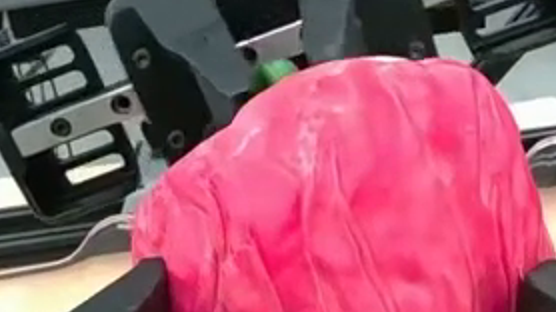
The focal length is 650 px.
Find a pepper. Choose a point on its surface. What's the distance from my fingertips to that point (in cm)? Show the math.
Where the fingertips would meet: pixel (345, 283), depth ≈ 11.0 cm
Pepper: pixel (339, 285), depth ≈ 9.1 cm
Ahead = object depth − fingertip depth = 9.1 − 11.0 = -1.9 cm
Right of the fingertips ≈ -0.3 cm
Down from the fingertips ≈ -0.3 cm
Straight-line distance = √(ahead² + right² + down²) = √((-1.9)² + (-0.3)² + (-0.3)²) = 1.9 cm
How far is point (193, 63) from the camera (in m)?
0.151
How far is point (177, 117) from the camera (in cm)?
17.9
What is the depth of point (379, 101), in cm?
9.9
